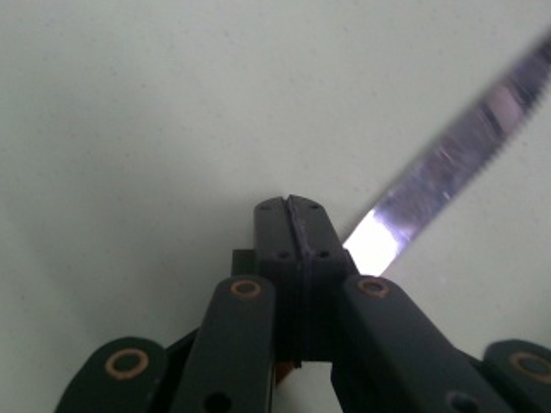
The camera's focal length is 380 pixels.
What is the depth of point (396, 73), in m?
0.11
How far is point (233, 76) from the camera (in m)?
0.12
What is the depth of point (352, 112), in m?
0.11
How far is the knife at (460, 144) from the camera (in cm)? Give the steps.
True size ≈ 1.6 cm
Endpoints: (444, 129), (483, 167)
Size in the image = √((483 - 444)² + (167 - 129)²) = 54 px
Depth = focal length · true size / size in the image = 380 · 1.6 / 54 = 11.3 cm
